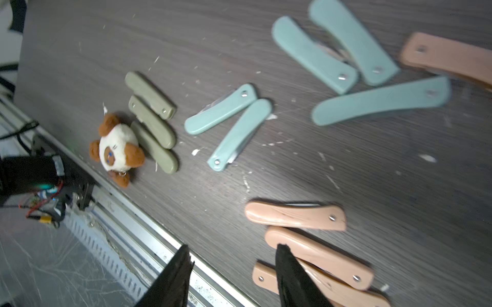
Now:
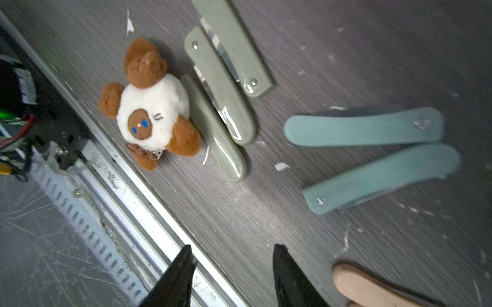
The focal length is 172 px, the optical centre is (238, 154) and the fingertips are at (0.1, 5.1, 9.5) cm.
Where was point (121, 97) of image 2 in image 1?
[99, 146]
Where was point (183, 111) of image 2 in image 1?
[129, 140]
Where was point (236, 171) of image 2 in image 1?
[171, 166]
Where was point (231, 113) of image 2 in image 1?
[157, 132]
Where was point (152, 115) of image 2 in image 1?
[112, 147]
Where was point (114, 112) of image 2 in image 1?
[97, 156]
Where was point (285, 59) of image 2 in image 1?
[177, 92]
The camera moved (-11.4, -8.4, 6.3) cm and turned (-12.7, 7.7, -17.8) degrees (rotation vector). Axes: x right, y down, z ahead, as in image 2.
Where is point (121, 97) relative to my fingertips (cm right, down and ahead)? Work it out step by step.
Match in image 1: (99, 146)
Lens distortion: small
Without the rotation = (99, 146) rotated by (12.7, -7.7, 17.8) degrees = (62, 47)
Disparity in x = 62 - 121 = -59 px
Pixels from centre = 62 - 238 = -176 px
Depth = (focal length · move right - pixels from centre · move ahead) / disparity = (172 · (-11.4) - (-176) · 6.3) / (-59) = (-1960.8 - (-1108.8)) / (-59) = -852 / (-59) = 14.4 cm
Right of the camera ≈ -9.7 cm
Down from the camera ≈ -4.5 cm
Offset = (right, down, depth) - fingertips = (-9.7, -4.5, 14.4) - (0.1, 5.1, 9.5) = (-9.8, -9.6, 4.9) cm
If I closed now, would that point be between the fingertips? no
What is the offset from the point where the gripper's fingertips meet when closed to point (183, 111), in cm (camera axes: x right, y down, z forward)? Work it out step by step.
Match in image 1: (129, 140)
Lens distortion: small
Without the rotation = (129, 140) rotated by (12.7, -7.7, 17.8) degrees = (102, 54)
Disparity in x = 102 - 183 = -81 px
Pixels from centre = 102 - 238 = -136 px
Depth = (focal length · move right - pixels from centre · move ahead) / disparity = (172 · (-11.4) - (-136) · 6.3) / (-81) = (-1960.8 - (-856.8)) / (-81) = -1104 / (-81) = 13.6 cm
Right of the camera ≈ -4.3 cm
Down from the camera ≈ -3.2 cm
Offset = (right, down, depth) - fingertips = (-4.3, -3.2, 13.6) - (0.1, 5.1, 9.5) = (-4.4, -8.3, 4.1) cm
If I closed now, would that point be between the fingertips? no
